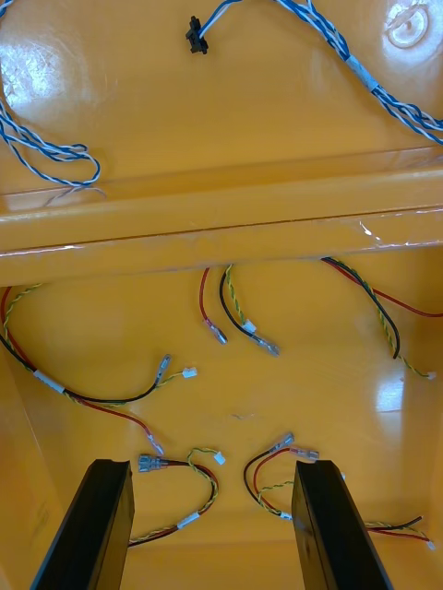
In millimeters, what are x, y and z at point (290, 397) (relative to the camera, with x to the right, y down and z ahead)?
(53, 72, 253)

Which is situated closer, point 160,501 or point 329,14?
point 329,14

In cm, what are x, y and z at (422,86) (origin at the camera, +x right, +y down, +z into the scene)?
(10.5, -10.5, 18.1)

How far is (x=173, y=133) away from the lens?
0.19 m

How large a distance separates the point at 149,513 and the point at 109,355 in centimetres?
15.3

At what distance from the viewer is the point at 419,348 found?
0.24m

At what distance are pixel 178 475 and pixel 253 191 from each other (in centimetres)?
23.3

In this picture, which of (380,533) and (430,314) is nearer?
(430,314)

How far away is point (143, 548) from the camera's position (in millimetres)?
315

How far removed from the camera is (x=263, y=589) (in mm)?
289

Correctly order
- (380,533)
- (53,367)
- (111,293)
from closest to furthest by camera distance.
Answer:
(111,293) → (53,367) → (380,533)

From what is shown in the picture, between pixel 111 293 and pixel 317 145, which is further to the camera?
pixel 111 293

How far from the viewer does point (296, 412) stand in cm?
25.8

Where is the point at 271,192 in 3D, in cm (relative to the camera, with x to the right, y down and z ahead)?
(2.3, -4.0, 14.2)

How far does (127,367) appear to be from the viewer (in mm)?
247

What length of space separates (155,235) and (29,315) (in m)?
0.13

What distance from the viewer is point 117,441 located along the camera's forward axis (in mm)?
272

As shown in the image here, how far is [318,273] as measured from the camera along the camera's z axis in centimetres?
22.0

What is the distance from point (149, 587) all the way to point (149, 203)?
0.32 m

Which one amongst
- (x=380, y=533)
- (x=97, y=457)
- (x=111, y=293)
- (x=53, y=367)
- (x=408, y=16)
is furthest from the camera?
(x=380, y=533)

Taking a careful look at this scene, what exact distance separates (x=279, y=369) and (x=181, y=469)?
0.12 meters

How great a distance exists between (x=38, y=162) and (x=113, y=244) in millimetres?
89

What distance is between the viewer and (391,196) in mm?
142
